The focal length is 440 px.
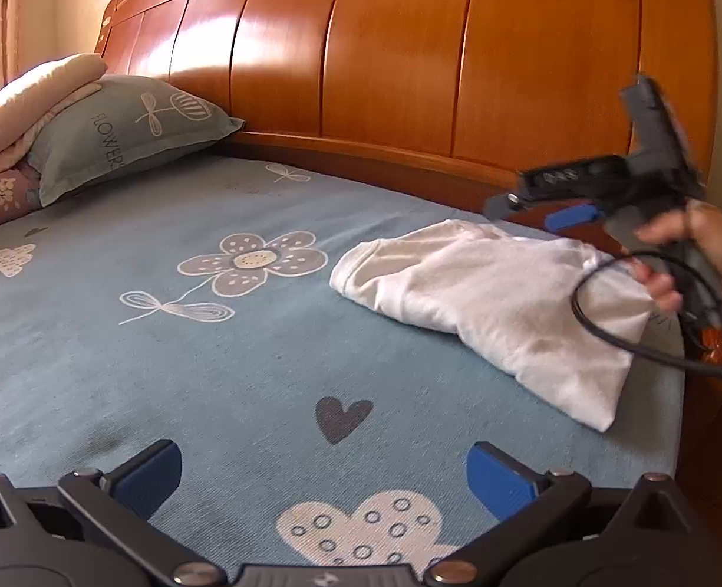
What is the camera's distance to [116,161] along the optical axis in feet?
2.259

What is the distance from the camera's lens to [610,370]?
0.288 metres

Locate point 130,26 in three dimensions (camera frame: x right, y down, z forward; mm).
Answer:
(-718, -901, 1095)

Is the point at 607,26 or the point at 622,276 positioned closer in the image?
the point at 622,276

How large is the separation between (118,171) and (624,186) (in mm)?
787

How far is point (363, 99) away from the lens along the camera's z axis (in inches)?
27.65

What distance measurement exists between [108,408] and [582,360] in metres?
0.341

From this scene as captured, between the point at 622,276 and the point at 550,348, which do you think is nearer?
the point at 550,348

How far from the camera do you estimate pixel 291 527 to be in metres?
0.202

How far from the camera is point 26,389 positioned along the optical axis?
266mm

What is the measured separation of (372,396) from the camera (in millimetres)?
289

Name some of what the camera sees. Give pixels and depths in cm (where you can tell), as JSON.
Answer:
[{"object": "white garment", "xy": [495, 297], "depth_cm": 34.0}, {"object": "wooden headboard", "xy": [448, 55], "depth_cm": 59.6}, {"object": "blue patterned bedsheet", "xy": [154, 368], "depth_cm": 30.1}, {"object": "black cable", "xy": [625, 344]}, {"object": "grey-blue pillow", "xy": [124, 132], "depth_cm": 69.6}]

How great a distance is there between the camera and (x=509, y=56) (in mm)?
545

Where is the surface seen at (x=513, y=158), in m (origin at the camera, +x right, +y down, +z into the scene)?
(0.222, -0.198, 0.590)

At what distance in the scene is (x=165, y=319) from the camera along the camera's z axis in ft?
1.183

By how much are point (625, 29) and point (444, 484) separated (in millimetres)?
609

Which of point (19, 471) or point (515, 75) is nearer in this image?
point (19, 471)

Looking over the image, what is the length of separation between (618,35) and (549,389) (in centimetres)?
50.6
